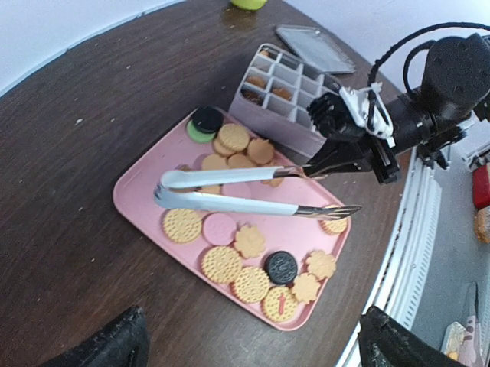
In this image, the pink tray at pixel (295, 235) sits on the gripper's right.
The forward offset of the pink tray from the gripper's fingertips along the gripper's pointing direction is 24.4cm.
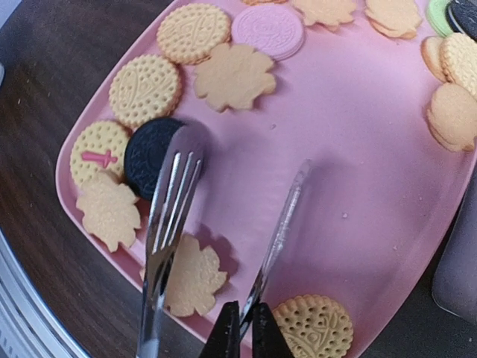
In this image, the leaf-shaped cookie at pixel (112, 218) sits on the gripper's left.
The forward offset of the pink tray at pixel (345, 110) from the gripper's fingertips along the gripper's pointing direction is 7.1cm.
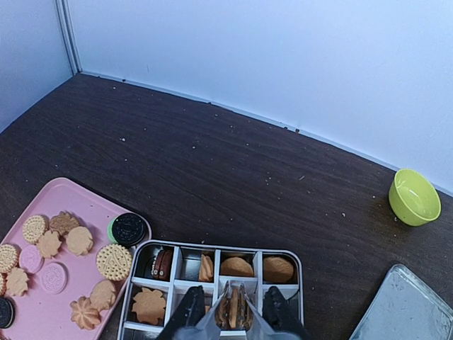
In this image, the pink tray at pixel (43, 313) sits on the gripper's left.
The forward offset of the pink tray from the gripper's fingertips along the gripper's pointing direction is 4.8cm.
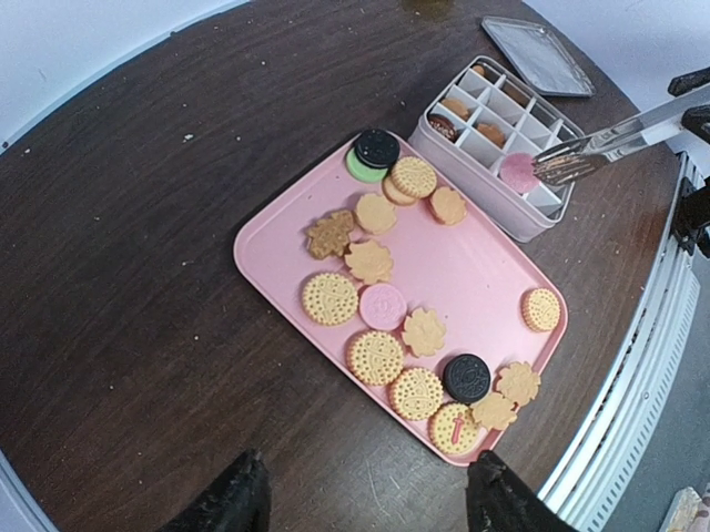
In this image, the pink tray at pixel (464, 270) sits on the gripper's right.
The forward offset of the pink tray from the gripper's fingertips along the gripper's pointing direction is 27.6cm.
